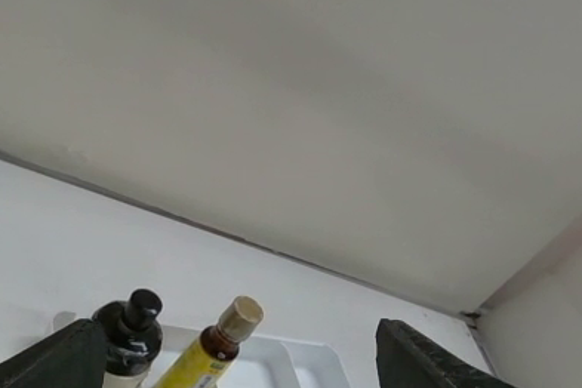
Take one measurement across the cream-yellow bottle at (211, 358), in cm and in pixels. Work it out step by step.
Actual size ≈ 3.5 cm
Endpoints: (193, 342), (224, 369)
Apparent size = sqrt((224 - 193)^2 + (369 - 342)^2) = 41 px
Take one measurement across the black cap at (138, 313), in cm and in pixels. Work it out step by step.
Actual size ≈ 3.2 cm
Endpoints: (129, 328), (153, 291)
Apparent size = sqrt((153 - 129)^2 + (328 - 291)^2) = 44 px
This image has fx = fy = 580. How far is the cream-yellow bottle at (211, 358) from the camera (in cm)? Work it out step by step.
Depth = focal length * actual size / apparent size = 580 * 3.5 / 41 = 49.5 cm
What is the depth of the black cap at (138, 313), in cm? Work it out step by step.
Depth = focal length * actual size / apparent size = 580 * 3.2 / 44 = 42.2 cm
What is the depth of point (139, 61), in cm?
63.0
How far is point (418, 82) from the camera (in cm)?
71.7
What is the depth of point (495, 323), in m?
1.089
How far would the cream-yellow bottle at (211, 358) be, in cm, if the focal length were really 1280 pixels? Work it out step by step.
Depth = focal length * actual size / apparent size = 1280 * 3.5 / 41 = 109.3 cm
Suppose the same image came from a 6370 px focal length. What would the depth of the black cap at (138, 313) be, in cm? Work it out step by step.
Depth = focal length * actual size / apparent size = 6370 * 3.2 / 44 = 463.3 cm
